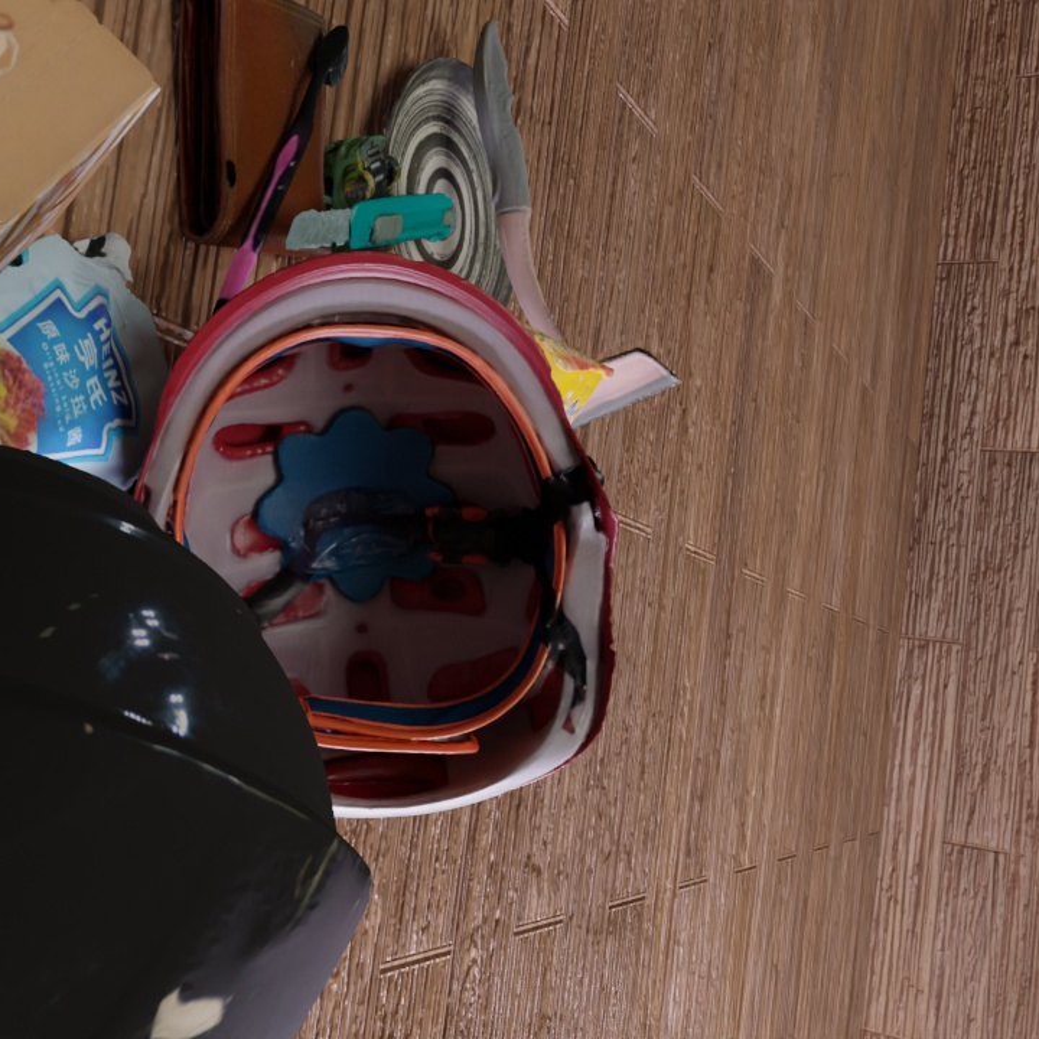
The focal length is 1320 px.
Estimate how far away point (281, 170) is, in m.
0.62
